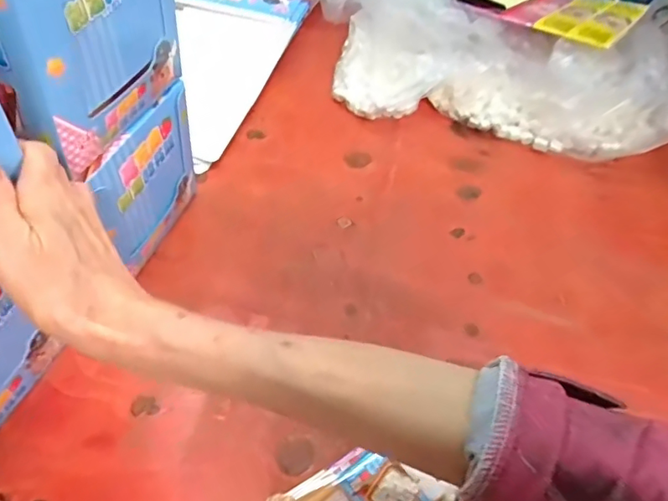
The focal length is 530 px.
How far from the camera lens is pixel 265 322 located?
452 millimetres

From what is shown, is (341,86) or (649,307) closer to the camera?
(649,307)

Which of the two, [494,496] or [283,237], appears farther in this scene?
[283,237]

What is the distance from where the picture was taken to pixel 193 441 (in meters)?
0.378

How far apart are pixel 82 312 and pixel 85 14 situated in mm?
182

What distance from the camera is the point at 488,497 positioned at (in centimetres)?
22.5

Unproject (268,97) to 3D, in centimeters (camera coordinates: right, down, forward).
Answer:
(-8.1, -18.8, 64.5)

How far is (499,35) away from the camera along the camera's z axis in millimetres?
650

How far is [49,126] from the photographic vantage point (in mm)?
302

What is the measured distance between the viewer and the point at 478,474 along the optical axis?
222 millimetres

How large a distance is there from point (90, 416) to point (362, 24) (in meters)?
0.534

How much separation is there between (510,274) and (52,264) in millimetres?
412

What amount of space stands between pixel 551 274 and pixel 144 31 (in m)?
0.417

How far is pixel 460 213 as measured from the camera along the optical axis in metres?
0.560

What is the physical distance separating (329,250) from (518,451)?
304 mm

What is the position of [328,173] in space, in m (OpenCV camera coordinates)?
(-0.006, -0.083, 0.567)

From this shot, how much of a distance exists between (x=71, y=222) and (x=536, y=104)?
0.540 m

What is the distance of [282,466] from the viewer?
1.247 ft

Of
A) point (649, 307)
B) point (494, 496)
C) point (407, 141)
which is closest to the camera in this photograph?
point (494, 496)

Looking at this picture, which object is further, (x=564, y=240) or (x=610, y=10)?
(x=610, y=10)

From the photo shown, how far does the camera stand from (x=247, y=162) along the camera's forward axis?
1.835 feet

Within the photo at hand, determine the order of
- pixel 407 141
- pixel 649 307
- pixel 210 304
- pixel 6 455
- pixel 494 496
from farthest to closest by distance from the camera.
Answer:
pixel 407 141
pixel 649 307
pixel 210 304
pixel 6 455
pixel 494 496

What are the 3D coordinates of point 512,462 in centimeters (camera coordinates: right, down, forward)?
(7.0, 8.4, 21.9)
